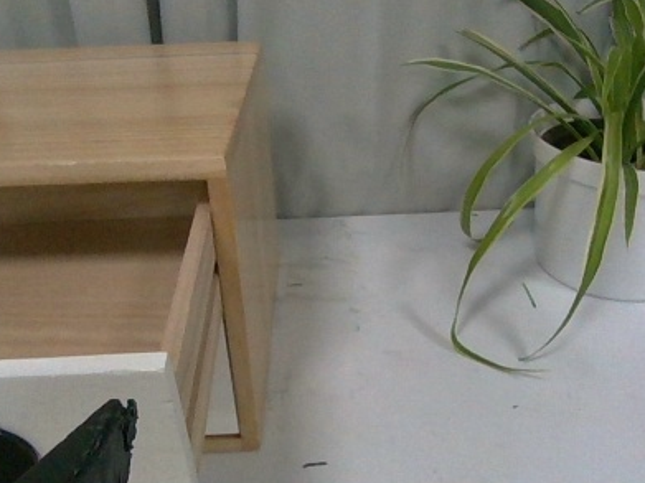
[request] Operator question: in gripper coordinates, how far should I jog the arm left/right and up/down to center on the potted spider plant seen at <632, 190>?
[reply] 21.8 cm right, then 12.7 cm down
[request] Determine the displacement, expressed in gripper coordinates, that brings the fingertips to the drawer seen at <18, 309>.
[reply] 18.3 cm left, then 14.8 cm down, then 23.7 cm forward
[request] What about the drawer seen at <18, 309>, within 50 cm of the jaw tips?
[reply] Yes
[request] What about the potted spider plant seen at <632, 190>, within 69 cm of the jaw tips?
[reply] Yes
